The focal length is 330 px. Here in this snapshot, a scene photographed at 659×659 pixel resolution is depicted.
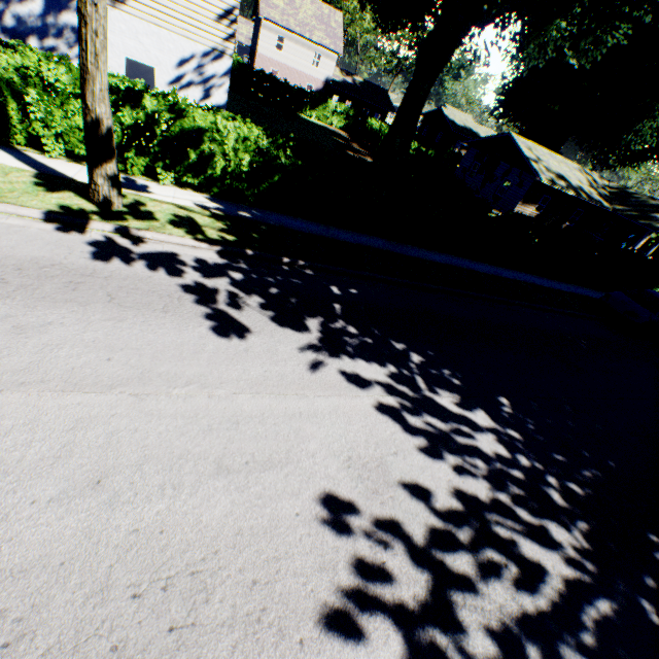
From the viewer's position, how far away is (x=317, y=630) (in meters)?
3.19

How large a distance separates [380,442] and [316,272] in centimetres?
514

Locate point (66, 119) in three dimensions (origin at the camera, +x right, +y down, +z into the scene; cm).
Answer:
(-668, -532, 837)

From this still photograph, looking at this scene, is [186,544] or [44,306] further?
[44,306]

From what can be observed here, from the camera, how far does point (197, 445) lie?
164 inches

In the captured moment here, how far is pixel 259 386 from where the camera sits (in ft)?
17.2

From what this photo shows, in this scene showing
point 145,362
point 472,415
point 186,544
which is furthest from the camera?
point 472,415

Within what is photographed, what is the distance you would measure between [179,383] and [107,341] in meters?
1.30

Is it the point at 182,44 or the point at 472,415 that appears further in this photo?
the point at 182,44

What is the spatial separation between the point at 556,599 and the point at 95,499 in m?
5.63

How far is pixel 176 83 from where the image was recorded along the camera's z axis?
10742 millimetres

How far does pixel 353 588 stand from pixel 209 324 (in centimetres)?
445

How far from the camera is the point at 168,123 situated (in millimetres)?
8867

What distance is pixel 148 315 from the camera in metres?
5.60

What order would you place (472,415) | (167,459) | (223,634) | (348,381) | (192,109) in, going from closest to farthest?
(223,634) < (167,459) < (348,381) < (472,415) < (192,109)

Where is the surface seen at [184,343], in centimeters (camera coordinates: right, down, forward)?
(-237, 23, 540)

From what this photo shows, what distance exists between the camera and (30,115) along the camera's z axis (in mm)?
8211

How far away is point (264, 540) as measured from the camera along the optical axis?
362cm

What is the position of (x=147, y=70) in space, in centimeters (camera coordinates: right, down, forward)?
(-976, -1390, 1769)

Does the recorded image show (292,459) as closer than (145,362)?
Yes

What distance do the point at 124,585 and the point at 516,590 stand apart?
445cm

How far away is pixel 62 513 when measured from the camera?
10.5ft

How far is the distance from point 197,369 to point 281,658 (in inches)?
140
